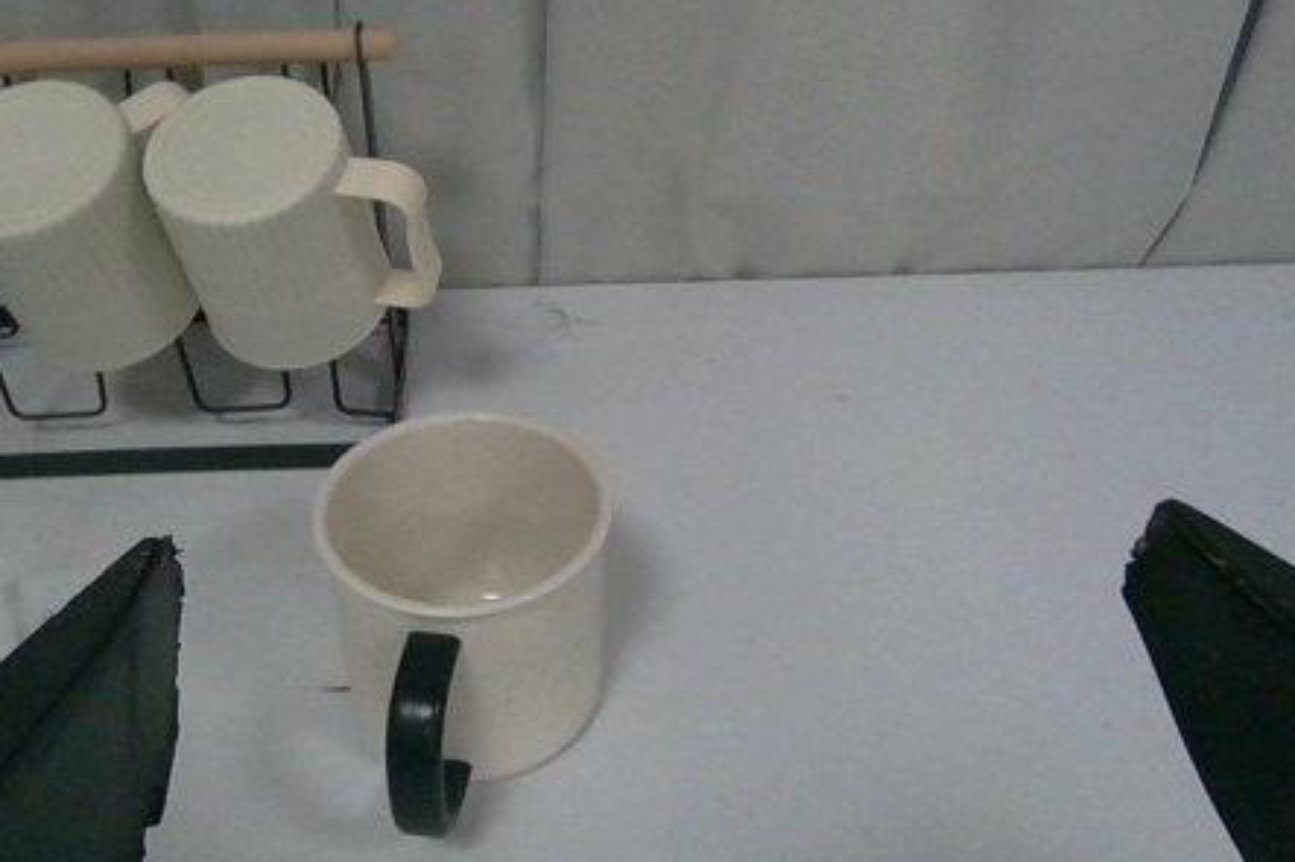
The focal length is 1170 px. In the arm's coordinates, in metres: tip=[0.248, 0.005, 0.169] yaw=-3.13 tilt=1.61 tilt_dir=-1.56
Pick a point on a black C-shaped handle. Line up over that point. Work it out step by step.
Black C-shaped handle: at (419, 726)
Going straight down, the gripper lands: below the image
Offset right in the image ≈ -0.040 m
Offset up in the image ≈ 0.147 m
Image right, in the arm's axes = (cos(yaw), sin(yaw)) = (cos(-3.13), sin(-3.13)) = (-1.000, -0.012)
Image up, in the arm's axes = (-sin(yaw), cos(yaw)) = (0.012, -1.000)
Move = offset right × image right + offset up × image up = -0.040 × (-1.000, -0.012) + 0.147 × (0.012, -1.000) = (0.042, -0.147) m
New position = tip + move = (0.248, 0.005) + (0.042, -0.147) = (0.290, -0.142) m
Distance to move = √(0.042² + (-0.147)²) = 0.153 m
Lined up to begin with (within 0.02 m)? 0.153 ≥ 0.02, so no
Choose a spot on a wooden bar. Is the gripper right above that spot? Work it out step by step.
Wooden bar: at (106, 56)
Going straight down, the gripper lands: below the image
Offset right in the image ≈ -0.182 m
Offset up in the image ≈ 0.392 m
Image right, in the arm's axes = (cos(yaw), sin(yaw)) = (cos(-3.13), sin(-3.13)) = (-1.000, -0.012)
Image up, in the arm's axes = (-sin(yaw), cos(yaw)) = (0.012, -1.000)
Move = offset right × image right + offset up × image up = -0.182 × (-1.000, -0.012) + 0.392 × (0.012, -1.000) = (0.187, -0.390) m
New position = tip + move = (0.248, 0.005) + (0.187, -0.390) = (0.435, -0.385) m
Distance to move = √(0.187² + (-0.390)²) = 0.433 m
Lined up (within 0.02 m)? 0.433 ≥ 0.02, so no
